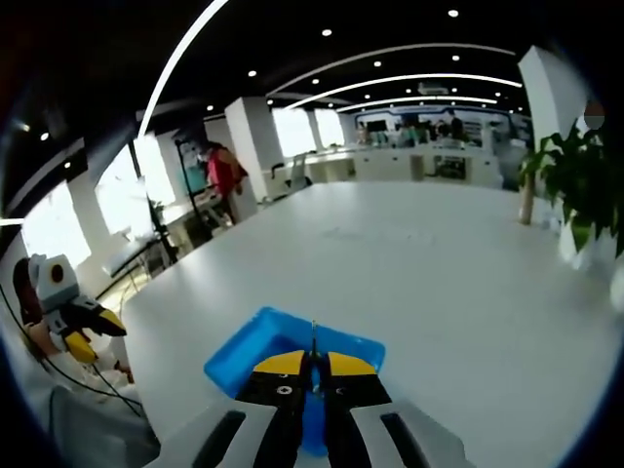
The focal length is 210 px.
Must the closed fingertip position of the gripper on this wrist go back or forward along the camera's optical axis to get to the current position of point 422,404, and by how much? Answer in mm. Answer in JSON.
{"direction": "forward", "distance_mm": 23}

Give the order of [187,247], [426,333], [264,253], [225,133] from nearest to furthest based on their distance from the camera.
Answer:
[426,333]
[264,253]
[187,247]
[225,133]

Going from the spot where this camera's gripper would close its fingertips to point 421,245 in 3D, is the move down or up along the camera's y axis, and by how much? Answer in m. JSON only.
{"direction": "up", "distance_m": 0.075}

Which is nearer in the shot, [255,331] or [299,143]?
[255,331]

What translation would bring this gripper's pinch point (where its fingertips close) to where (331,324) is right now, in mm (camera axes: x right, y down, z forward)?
(20, 44, 160)

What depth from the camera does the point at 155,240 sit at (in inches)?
24.00

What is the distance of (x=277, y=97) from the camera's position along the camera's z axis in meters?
3.782

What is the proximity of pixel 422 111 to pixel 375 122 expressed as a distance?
147.4cm

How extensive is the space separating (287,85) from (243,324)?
14.792 ft

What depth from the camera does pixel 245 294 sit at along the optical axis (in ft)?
1.289

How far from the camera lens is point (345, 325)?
278mm

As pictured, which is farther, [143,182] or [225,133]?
[225,133]

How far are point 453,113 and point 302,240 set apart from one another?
6.111 meters

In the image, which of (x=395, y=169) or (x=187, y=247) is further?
(x=187, y=247)

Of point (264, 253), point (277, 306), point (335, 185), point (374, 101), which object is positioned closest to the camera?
point (277, 306)

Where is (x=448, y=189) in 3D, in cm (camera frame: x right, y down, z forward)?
(55.4, -25.5, 69.8)

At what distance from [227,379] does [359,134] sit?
5.951 metres

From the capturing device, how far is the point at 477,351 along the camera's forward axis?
0.565ft

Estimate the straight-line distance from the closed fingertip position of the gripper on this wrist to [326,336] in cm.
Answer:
9.7

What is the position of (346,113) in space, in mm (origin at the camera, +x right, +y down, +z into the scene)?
(1010, -4286, 5346)

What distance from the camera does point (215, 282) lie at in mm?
462

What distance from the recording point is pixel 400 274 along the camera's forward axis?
0.344 metres

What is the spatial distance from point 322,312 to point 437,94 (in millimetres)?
6077

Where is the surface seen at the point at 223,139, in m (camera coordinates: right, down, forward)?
(-2.047, -2.520, 3.866)

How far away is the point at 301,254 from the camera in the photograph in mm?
486

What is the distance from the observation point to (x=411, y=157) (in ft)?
7.204

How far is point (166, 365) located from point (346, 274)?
14.85 inches
